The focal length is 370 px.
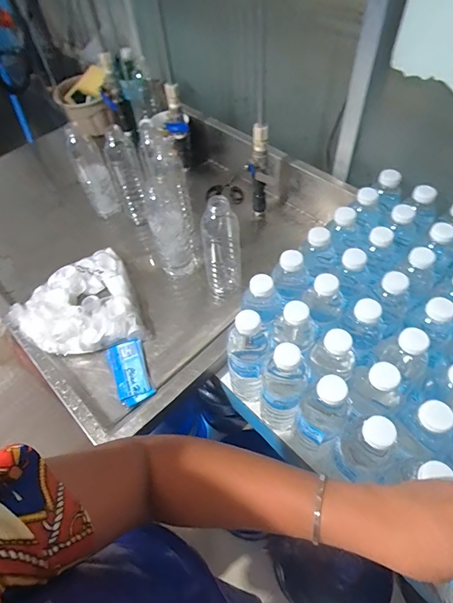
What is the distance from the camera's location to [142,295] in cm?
71.0

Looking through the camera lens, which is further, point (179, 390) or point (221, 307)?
point (221, 307)

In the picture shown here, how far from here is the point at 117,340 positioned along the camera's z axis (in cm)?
63.0

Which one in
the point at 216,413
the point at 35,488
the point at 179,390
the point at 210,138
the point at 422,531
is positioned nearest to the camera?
the point at 35,488

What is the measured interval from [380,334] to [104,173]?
60.2 cm

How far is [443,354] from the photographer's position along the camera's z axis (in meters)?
0.481

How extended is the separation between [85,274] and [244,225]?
0.350m

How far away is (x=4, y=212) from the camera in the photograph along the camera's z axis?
1282 millimetres

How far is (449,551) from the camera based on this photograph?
0.268 m

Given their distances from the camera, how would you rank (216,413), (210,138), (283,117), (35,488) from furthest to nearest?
1. (216,413)
2. (210,138)
3. (283,117)
4. (35,488)

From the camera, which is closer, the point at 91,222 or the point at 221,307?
the point at 221,307

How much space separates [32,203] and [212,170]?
2.541 ft

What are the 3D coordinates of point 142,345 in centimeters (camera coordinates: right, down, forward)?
(-14.6, 7.5, 63.4)

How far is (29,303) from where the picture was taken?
665 mm

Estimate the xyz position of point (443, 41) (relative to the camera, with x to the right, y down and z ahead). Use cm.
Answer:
(28.8, -34.6, 48.7)

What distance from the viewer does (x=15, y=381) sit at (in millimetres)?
929

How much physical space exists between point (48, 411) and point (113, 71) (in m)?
0.905

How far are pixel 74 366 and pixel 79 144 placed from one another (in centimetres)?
42.2

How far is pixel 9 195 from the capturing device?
1.210 meters

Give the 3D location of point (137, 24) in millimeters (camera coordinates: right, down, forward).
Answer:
(-235, -732, 969)

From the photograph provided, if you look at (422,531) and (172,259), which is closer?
(422,531)

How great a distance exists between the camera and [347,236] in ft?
1.871

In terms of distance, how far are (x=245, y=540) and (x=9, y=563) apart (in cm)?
112.6
